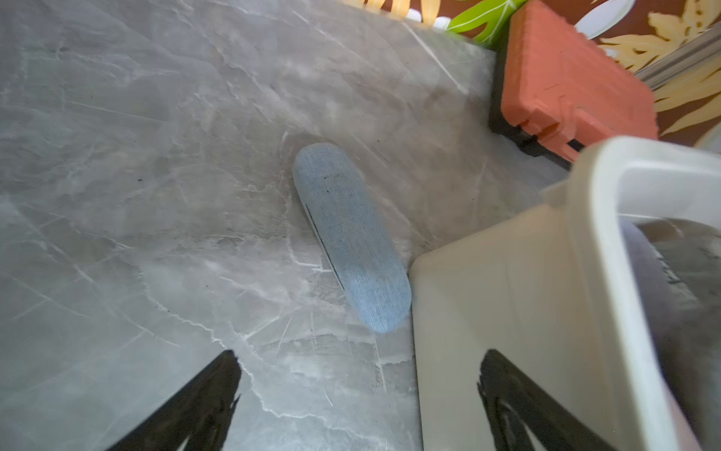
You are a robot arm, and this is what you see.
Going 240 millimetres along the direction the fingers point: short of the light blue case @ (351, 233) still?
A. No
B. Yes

A

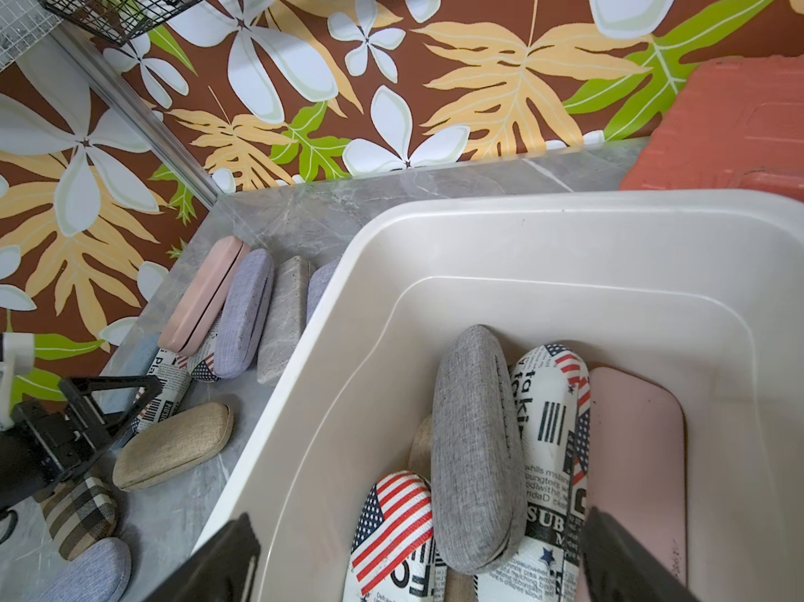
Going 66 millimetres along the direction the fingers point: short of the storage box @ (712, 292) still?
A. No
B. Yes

B

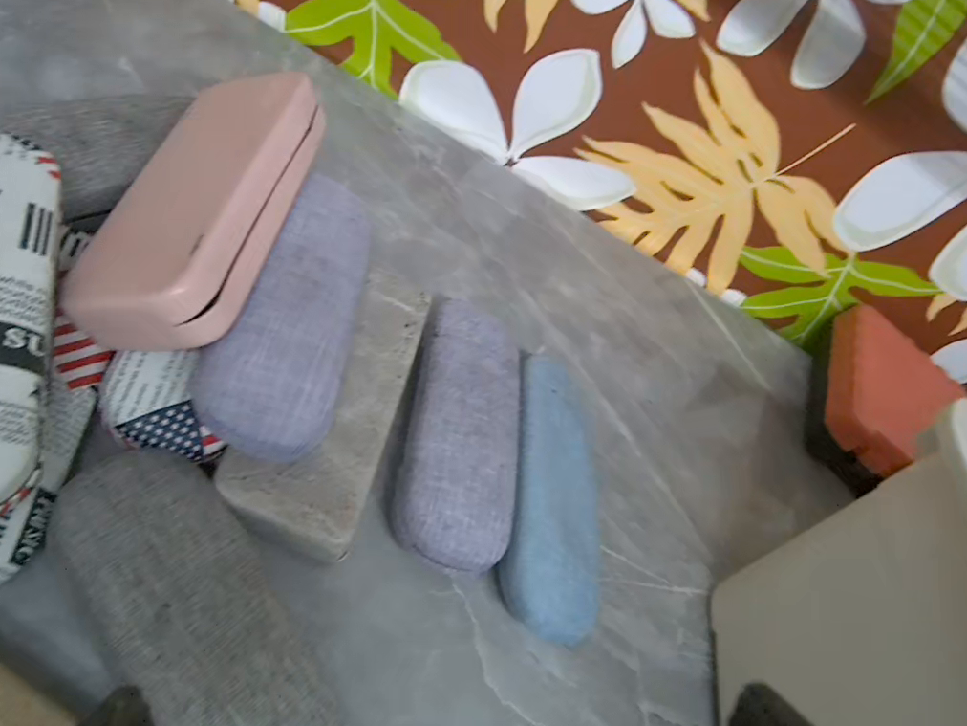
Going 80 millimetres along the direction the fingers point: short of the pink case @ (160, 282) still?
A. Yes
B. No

A

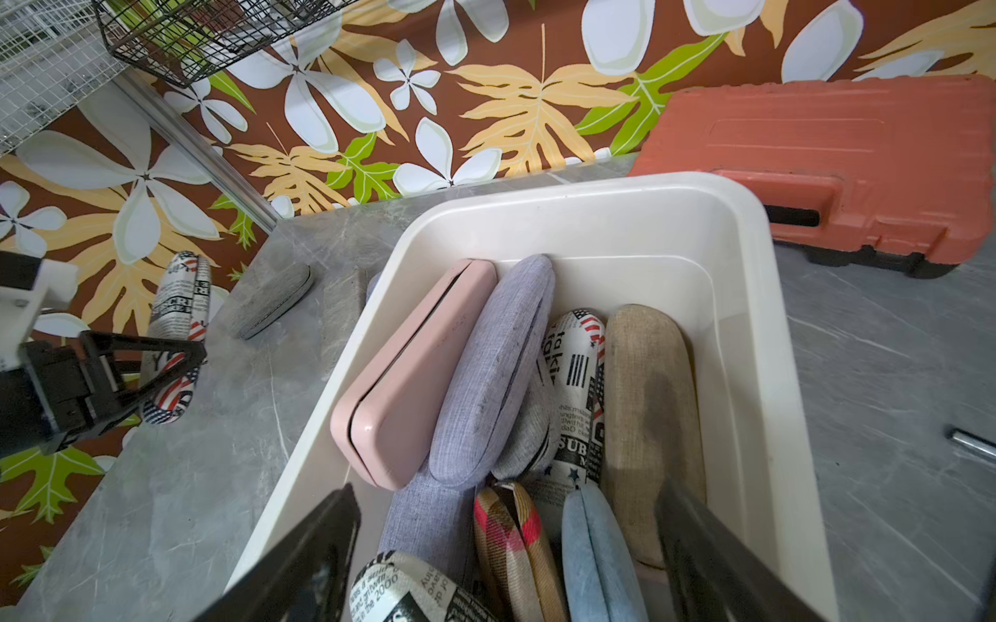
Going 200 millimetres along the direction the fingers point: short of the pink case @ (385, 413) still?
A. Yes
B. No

B

